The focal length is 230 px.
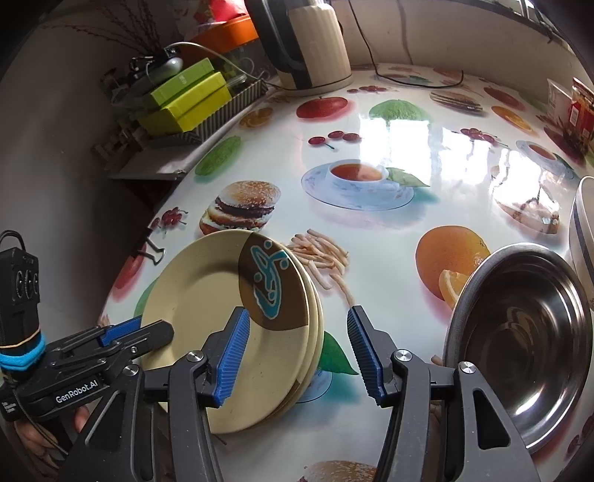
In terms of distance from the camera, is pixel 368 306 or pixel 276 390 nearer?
pixel 276 390

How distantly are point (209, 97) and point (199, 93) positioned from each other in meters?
0.028

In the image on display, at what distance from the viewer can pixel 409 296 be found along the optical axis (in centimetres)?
13.7

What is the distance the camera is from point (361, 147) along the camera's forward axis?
0.225 meters

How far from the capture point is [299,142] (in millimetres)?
263

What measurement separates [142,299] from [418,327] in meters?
0.274

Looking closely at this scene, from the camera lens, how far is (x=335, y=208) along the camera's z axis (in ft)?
0.634

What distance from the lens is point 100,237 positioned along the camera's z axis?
2.309ft

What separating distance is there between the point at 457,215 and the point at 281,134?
0.245 metres

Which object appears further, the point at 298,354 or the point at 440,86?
the point at 440,86

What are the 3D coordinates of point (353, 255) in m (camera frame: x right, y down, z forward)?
(0.042, 0.002, 0.166)

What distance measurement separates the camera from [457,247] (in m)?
0.140

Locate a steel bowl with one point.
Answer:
(520, 344)

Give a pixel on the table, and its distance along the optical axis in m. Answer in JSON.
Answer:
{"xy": [408, 122], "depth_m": 0.228}

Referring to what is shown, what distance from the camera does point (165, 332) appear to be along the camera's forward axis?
146 millimetres

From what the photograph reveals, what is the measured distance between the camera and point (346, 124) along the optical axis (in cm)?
25.7

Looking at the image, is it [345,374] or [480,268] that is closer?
[480,268]

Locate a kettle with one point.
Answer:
[311, 40]

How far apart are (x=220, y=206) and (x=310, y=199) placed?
0.107 m

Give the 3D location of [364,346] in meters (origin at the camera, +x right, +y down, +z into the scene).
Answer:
(0.028, 0.039, 0.086)
